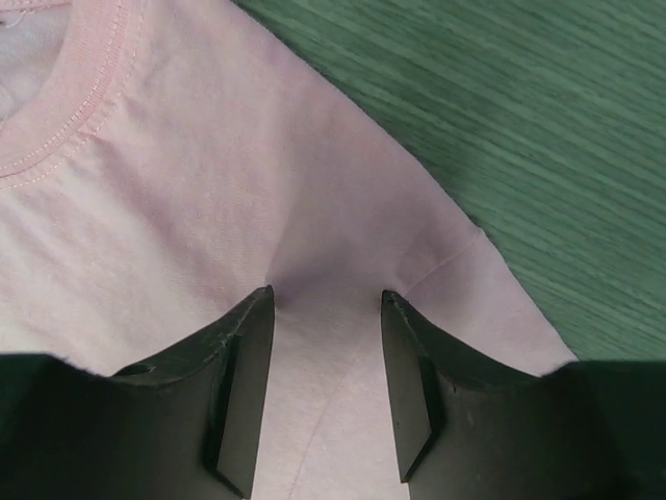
[INFO] extra camera distance the spot at pixel <380, 344> compared to the spot at pixel <464, 352>: 6.7 cm.
[INFO] depth of the shirt at <209, 188>: 14.0 cm.
[INFO] the spot at pixel <55, 171> compared to the spot at pixel <273, 451>, nearer: The spot at pixel <55, 171>.
[INFO] viewer distance to the spot at pixel <245, 418>: 10.2 cm.
[INFO] lens-to-spot at pixel <13, 130> distance: 14.0 cm.
[INFO] the spot at pixel <180, 210> distance from viewpoint: 14.3 cm.
